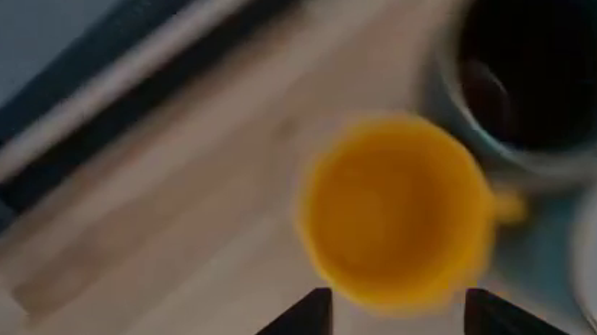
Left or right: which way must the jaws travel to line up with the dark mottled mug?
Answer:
right
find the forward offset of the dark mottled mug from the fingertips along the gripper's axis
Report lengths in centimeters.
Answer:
17.7 cm
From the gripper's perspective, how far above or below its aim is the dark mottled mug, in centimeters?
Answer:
up 5.3 cm
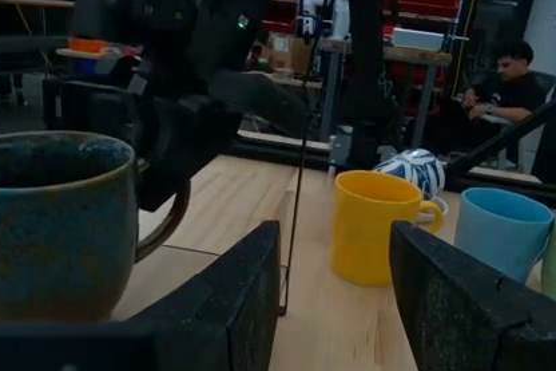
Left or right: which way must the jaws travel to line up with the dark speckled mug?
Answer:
left
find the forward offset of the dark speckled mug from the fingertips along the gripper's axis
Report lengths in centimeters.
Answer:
9.1 cm
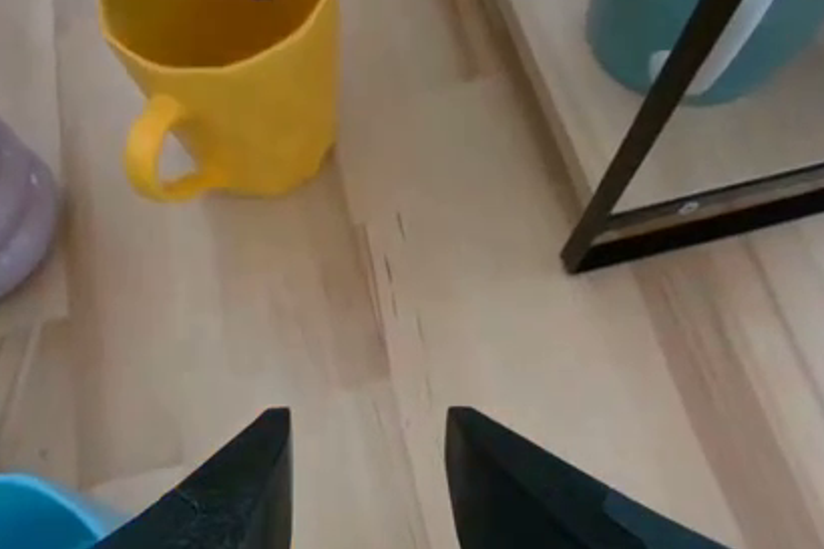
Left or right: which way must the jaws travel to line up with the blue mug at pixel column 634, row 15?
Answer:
right
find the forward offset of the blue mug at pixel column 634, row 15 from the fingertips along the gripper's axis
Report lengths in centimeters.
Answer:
16.3 cm
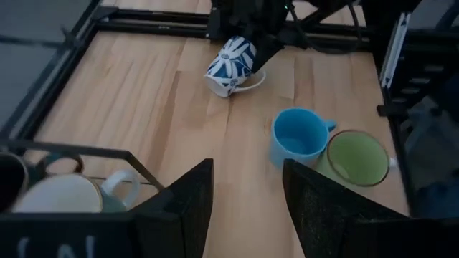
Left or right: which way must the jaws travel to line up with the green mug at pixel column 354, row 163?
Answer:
right
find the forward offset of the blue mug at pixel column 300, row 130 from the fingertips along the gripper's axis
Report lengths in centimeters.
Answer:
30.4 cm
